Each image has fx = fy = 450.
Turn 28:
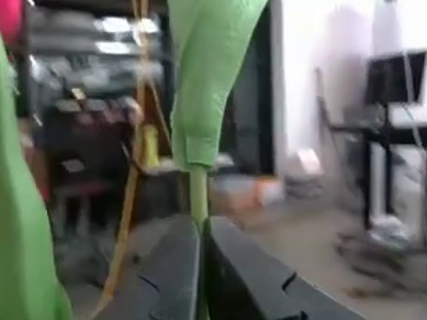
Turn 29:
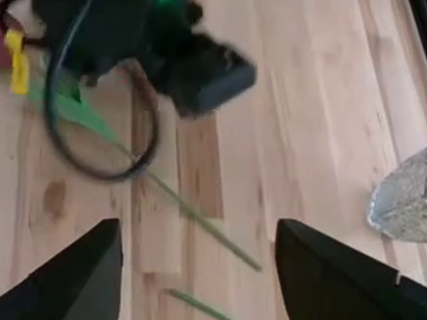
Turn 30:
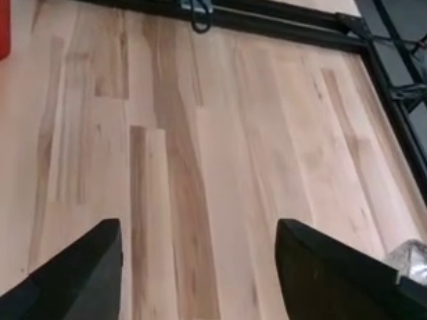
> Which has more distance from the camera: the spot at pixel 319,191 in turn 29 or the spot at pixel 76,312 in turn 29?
The spot at pixel 319,191 in turn 29
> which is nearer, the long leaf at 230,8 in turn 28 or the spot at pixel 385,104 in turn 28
The long leaf at 230,8 in turn 28
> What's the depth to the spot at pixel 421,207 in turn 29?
0.42 m
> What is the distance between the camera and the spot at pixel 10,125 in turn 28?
0.09 m
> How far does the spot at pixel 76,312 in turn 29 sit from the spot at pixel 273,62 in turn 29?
0.48 m
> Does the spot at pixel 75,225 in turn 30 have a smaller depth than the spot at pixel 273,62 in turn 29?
Yes
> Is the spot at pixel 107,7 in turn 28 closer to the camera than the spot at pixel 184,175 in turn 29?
No
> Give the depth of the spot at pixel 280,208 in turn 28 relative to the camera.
5.00 m
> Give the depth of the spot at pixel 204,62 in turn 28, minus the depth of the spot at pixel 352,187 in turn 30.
-0.50 m
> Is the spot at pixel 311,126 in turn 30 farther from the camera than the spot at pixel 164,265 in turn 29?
Yes
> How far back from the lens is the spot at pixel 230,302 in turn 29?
0.39 m
